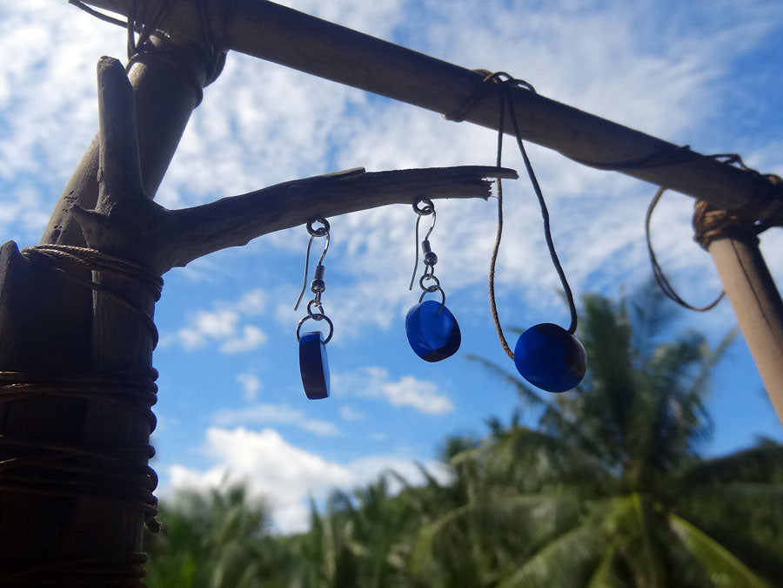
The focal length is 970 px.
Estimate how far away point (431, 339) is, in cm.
27.1
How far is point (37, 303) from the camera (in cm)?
22.7
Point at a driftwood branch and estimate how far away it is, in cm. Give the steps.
Location: (234, 214)
Endpoints: (74, 207), (516, 176)
Size in pixels = sqrt((516 - 74)^2 + (207 - 176)^2) = 443 px
Physical size ≈ 10.8 cm
Depth = focal length * physical size / size in pixels = 970 * 10.8 / 443 = 23.6 cm
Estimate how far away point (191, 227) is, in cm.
23.3
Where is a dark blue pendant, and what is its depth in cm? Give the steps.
Location: (550, 358)
Endpoints: (518, 339), (584, 376)
Size in pixels = sqrt((584 - 518)^2 + (376 - 339)^2) = 76 px
Physical size ≈ 2.0 cm
Depth = focal length * physical size / size in pixels = 970 * 2.0 / 76 = 25.5 cm
